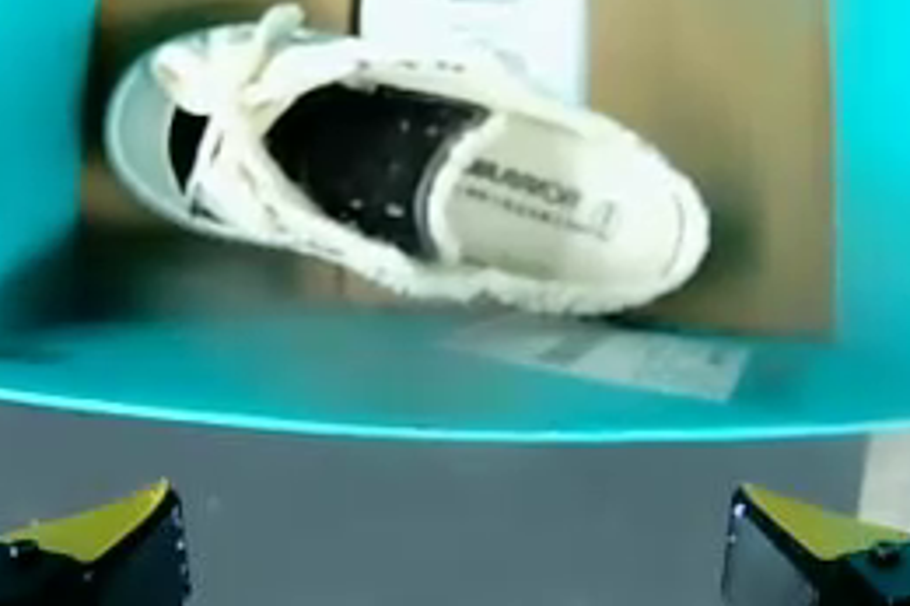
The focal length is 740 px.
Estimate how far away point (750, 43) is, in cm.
34.3
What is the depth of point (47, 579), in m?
0.07
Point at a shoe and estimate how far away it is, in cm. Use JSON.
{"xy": [439, 180], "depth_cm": 25.5}
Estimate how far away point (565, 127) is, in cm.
28.3
